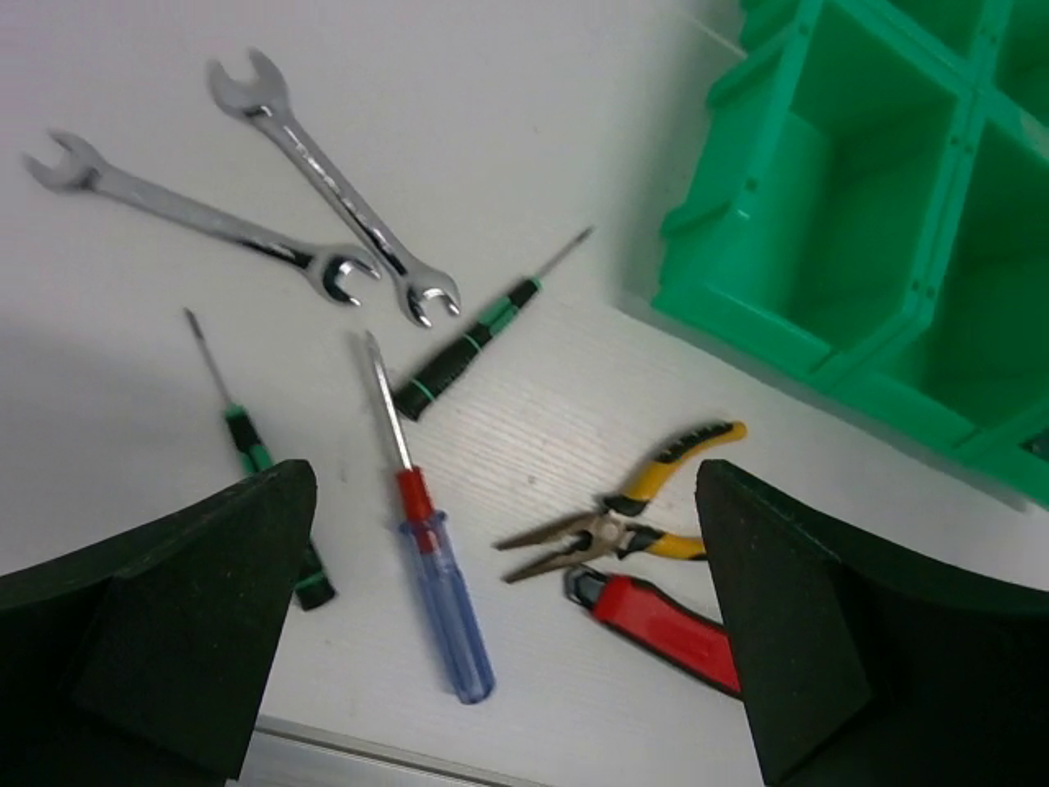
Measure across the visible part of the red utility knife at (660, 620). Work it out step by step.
Actual size: about 2.9 cm
Edge pixels: (646, 647), (673, 599)
Size in the image = sqrt((673 - 646)^2 + (647 - 599)^2) = 55 px
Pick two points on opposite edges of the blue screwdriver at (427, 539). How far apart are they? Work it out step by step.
Actual size: about 18.7 cm
Edge pixels: (366, 334), (477, 703)
Size in the image = sqrt((477 - 366)^2 + (703 - 334)^2) = 385 px
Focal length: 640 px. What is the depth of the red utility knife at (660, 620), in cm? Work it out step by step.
Distance from the camera = focal length * actual size / size in the image = 640 * 2.9 / 55 = 33.7 cm
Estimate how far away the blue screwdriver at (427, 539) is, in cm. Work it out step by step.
Distance from the camera = focal length * actual size / size in the image = 640 * 18.7 / 385 = 31.1 cm
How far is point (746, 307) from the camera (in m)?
0.330
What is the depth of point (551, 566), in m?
0.331
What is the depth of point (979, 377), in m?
0.401
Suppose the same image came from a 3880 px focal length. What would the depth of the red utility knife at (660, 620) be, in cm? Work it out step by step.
Distance from the camera = focal length * actual size / size in the image = 3880 * 2.9 / 55 = 204.6 cm
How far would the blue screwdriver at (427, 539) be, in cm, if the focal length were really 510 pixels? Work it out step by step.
Distance from the camera = focal length * actual size / size in the image = 510 * 18.7 / 385 = 24.8 cm
